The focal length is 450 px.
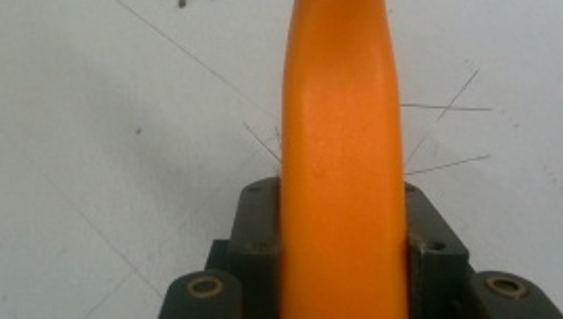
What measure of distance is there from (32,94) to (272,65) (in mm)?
122

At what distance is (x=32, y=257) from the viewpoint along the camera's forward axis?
193mm

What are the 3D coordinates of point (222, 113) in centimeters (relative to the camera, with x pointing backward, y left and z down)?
(-22.1, 2.8, -2.2)

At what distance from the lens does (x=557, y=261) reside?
0.595 ft

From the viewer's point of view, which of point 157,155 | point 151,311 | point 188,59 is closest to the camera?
point 151,311

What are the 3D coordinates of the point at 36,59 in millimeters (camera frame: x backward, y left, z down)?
(-241, 128, -52)

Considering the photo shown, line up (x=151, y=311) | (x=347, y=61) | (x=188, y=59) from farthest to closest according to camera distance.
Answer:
1. (x=188, y=59)
2. (x=151, y=311)
3. (x=347, y=61)

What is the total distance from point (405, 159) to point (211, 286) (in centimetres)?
15.0

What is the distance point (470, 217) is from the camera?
0.628 ft

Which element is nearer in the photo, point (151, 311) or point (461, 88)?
point (151, 311)

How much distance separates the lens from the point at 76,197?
0.205 m

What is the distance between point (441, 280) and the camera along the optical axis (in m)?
0.074

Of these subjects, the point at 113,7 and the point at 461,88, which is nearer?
the point at 461,88

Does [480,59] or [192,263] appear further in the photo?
[480,59]

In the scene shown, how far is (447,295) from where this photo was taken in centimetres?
7.4

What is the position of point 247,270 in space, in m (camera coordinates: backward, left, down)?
(-0.076, 0.006, 0.019)

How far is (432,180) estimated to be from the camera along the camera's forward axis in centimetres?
20.0

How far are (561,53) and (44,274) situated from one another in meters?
0.263

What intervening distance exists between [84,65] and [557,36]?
0.242 meters

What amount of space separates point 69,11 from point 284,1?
0.388ft

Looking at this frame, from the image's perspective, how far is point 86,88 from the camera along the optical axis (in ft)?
0.759

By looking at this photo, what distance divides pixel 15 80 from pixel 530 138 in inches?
10.01

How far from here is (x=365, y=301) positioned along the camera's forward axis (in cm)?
7.5
